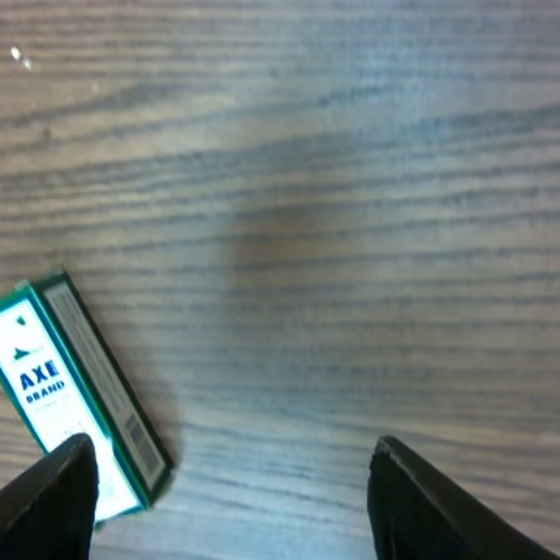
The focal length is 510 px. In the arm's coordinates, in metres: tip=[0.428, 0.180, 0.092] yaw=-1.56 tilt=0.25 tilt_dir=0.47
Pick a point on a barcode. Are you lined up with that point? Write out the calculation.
Barcode: pixel (136, 430)
Going straight down, the gripper lands at: (260, 318)
Error right in the image ≈ -0.045 m
Error up in the image ≈ -0.043 m
Image right, in the arm's axes = (cos(yaw), sin(yaw)) = (cos(-1.56), sin(-1.56)) = (0.011, -1.000)
Image up, in the arm's axes = (-sin(yaw), cos(yaw)) = (1.000, 0.011)
Move = error right · image right + error up · image up = -0.045 · (0.011, -1.000) + (-0.043) · (1.000, 0.011) = (-0.043, 0.045) m
Target = tip + move = (0.428, 0.180) + (-0.043, 0.045) = (0.385, 0.225) m
Length of the move = √((-0.043)² + 0.045²) = 0.062 m
Lined up (within 0.02 m)? 0.062 ≥ 0.02, so no
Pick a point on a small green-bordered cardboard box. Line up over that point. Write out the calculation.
Small green-bordered cardboard box: pixel (36, 333)
Going straight down, the gripper lands at: (260, 318)
Error right in the image ≈ -0.076 m
Error up in the image ≈ -0.001 m
Image right, in the arm's axes = (cos(yaw), sin(yaw)) = (cos(-1.56), sin(-1.56)) = (0.011, -1.000)
Image up, in the arm's axes = (-sin(yaw), cos(yaw)) = (1.000, 0.011)
Move = error right · image right + error up · image up = -0.076 · (0.011, -1.000) + (-0.001) · (1.000, 0.011) = (-0.002, 0.076) m
Target = tip + move = (0.428, 0.180) + (-0.002, 0.076) = (0.426, 0.256) m
Length of the move = √((-0.002)² + 0.076²) = 0.076 m
Lined up before the move (within 0.02 m)? 0.076 ≥ 0.02, so no
